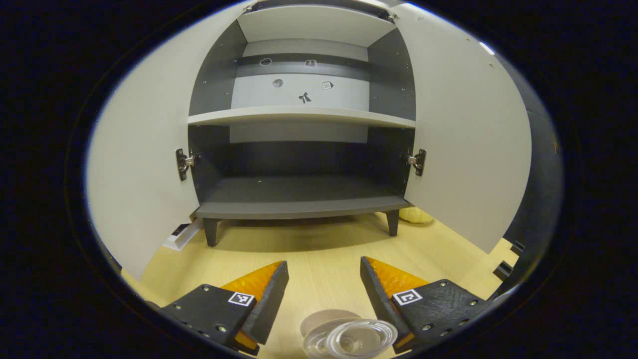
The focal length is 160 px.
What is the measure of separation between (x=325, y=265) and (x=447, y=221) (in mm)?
270

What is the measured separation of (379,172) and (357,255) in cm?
28.2

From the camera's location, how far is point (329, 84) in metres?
0.47

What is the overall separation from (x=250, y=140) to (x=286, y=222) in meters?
0.32

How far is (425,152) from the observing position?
0.27 metres

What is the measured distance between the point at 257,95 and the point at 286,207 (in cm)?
45.5

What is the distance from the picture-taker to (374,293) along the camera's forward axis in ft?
0.28

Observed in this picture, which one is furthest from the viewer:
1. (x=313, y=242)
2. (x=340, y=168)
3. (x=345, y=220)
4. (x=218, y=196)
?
(x=340, y=168)

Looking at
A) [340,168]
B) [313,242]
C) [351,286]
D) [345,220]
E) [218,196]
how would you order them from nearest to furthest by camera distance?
[351,286]
[218,196]
[313,242]
[345,220]
[340,168]

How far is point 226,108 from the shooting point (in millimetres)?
408

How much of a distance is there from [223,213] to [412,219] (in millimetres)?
513

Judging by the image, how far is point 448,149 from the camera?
0.697 ft

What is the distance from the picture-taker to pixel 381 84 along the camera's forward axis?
0.41m

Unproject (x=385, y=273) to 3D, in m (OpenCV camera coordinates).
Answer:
(0.054, 0.085, 0.104)

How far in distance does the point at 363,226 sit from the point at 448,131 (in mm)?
363

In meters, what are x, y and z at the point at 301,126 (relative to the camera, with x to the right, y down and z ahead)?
(-0.060, -0.210, 0.491)

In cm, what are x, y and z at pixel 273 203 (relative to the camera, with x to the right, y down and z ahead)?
(-9.3, 4.6, 30.9)

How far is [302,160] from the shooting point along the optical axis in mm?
527

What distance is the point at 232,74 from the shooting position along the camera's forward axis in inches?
14.20

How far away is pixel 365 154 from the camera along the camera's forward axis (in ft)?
1.82

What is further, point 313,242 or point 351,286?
point 313,242

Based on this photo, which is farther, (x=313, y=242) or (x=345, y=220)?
(x=345, y=220)

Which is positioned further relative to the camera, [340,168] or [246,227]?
[340,168]
